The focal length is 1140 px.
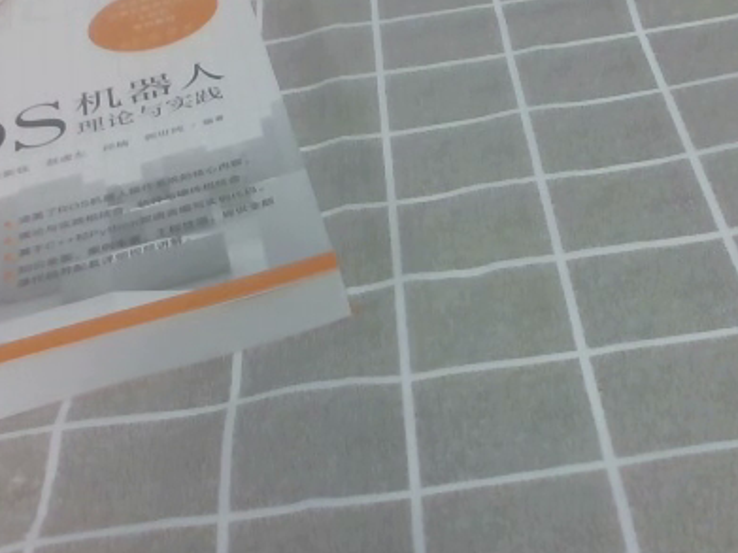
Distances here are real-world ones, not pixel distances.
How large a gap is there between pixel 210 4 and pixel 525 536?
249mm

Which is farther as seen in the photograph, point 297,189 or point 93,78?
point 93,78

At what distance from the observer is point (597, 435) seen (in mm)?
262

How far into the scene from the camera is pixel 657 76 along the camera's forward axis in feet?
1.197

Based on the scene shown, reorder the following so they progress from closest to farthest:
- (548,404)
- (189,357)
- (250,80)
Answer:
(548,404)
(189,357)
(250,80)

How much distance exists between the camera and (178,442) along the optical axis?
28.9cm

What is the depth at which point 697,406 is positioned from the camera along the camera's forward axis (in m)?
0.262

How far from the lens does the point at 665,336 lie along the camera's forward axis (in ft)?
0.923

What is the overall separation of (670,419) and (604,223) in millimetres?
74

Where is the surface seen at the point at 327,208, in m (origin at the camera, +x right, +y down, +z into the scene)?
(-0.013, -0.021, 0.349)

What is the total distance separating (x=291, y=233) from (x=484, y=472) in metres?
0.091

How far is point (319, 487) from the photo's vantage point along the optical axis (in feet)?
0.881

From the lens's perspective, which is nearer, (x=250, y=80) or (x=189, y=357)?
(x=189, y=357)

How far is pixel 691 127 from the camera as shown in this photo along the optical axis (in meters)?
0.341

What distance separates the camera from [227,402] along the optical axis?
0.970ft

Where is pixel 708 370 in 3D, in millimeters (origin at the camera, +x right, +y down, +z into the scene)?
(81, 23, 270)

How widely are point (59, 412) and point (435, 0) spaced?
0.215m

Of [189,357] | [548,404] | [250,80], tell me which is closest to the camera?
[548,404]

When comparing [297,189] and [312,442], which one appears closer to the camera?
[312,442]

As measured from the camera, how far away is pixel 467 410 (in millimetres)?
277

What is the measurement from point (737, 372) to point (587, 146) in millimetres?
102

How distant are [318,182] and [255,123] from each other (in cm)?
2.6

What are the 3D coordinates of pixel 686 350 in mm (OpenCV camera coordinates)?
(78, 18, 277)
